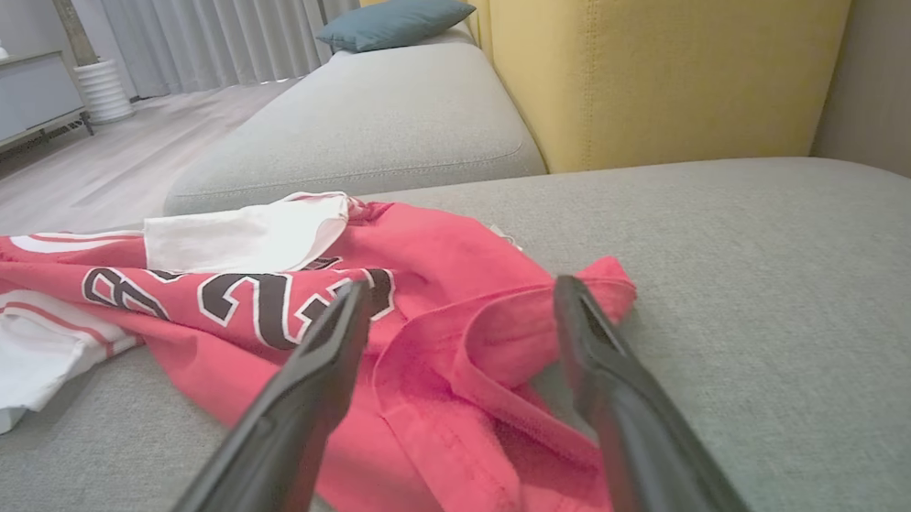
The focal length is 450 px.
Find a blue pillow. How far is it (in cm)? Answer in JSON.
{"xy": [392, 24], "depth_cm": 153.6}
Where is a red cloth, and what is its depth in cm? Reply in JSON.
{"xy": [457, 470], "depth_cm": 14.6}
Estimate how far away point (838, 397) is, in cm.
18.5
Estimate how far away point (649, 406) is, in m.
0.070
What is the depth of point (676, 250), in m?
0.283
